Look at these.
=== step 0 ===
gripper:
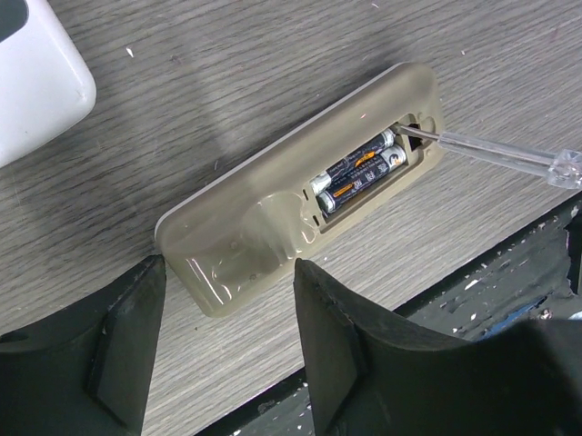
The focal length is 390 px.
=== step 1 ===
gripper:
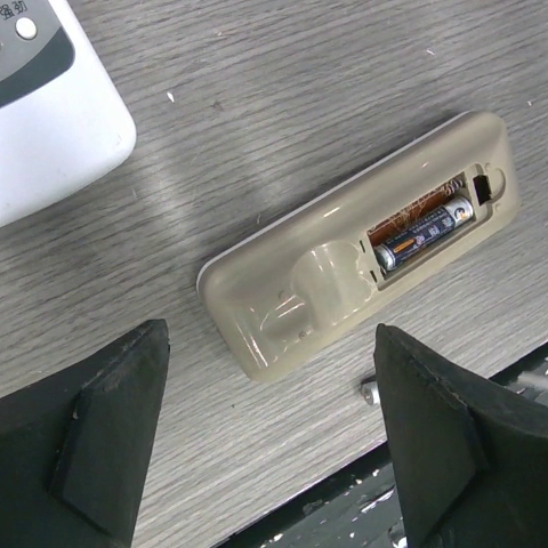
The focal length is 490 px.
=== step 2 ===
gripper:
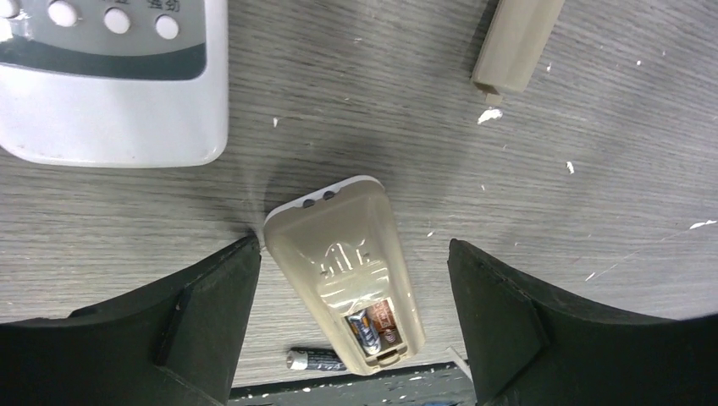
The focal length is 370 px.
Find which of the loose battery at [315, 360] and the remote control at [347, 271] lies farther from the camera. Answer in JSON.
{"answer": "loose battery"}
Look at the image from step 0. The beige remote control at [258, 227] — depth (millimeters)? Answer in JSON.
{"answer_mm": 143}
